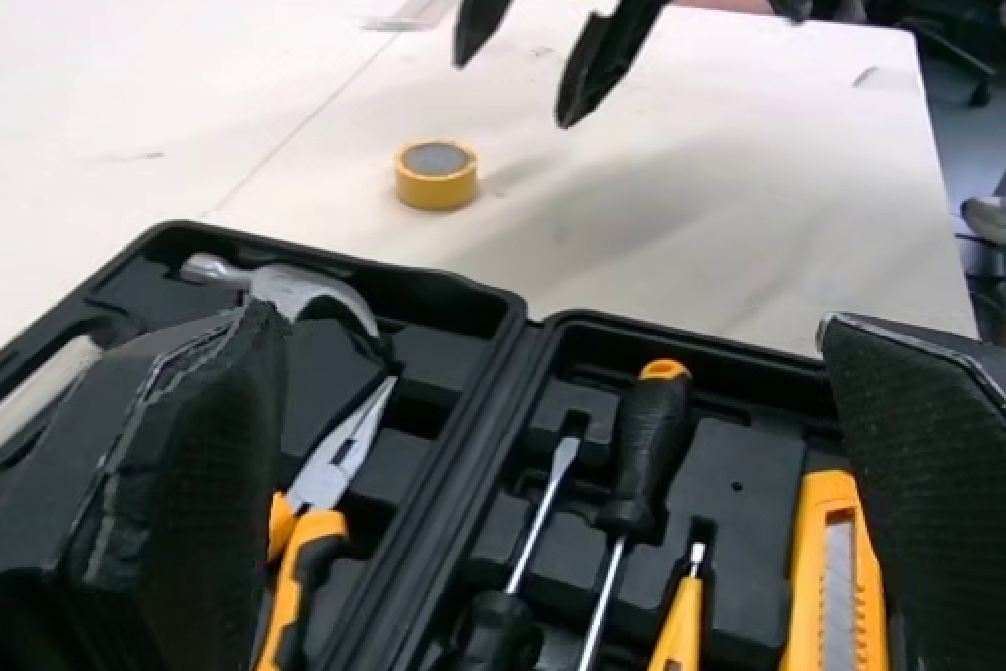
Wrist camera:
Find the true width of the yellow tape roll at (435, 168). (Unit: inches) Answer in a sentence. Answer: To grasp the yellow tape roll at (435, 168), the gripper must open about 1.7 inches.
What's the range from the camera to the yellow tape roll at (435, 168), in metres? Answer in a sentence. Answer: In this image, the depth of the yellow tape roll at (435, 168) is roughly 0.426 metres.
